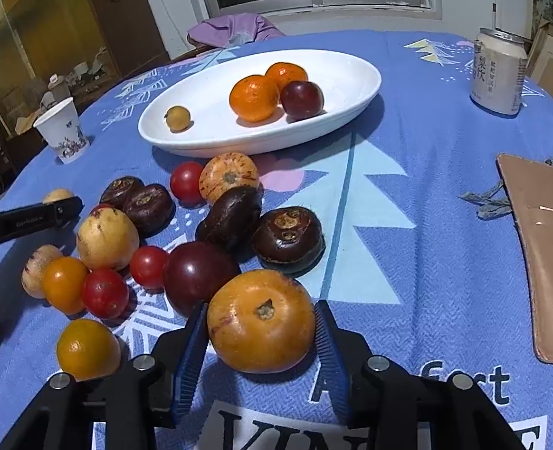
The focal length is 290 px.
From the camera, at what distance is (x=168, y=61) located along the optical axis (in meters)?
1.307

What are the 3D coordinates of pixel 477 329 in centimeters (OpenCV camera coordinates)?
(9.8, 4.9, 11.0)

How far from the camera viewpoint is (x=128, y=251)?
0.560 ft

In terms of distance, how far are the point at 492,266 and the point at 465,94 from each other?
25.5 centimetres

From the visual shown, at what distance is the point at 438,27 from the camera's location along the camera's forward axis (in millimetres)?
970

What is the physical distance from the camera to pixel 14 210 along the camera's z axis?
15.1 centimetres

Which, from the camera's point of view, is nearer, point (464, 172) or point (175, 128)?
point (464, 172)

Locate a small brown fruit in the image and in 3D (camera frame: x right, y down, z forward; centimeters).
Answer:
[178, 117], at (-10.0, -11.2, 27.7)

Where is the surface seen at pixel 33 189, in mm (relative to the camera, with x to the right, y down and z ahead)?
(-354, -56, 318)

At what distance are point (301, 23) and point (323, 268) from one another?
1.387 m

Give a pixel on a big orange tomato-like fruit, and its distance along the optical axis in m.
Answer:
(261, 321), 0.102 m

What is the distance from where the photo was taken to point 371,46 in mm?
424

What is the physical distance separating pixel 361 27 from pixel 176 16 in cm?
91.0

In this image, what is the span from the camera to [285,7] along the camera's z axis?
1.173 m

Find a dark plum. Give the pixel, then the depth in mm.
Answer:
(301,100), 229 mm

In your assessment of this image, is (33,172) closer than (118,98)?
Yes

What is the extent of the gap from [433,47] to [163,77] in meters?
0.535

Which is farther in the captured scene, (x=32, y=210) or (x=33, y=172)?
(x=33, y=172)

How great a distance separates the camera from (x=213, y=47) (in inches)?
41.10

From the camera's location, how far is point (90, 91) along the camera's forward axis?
3.403ft
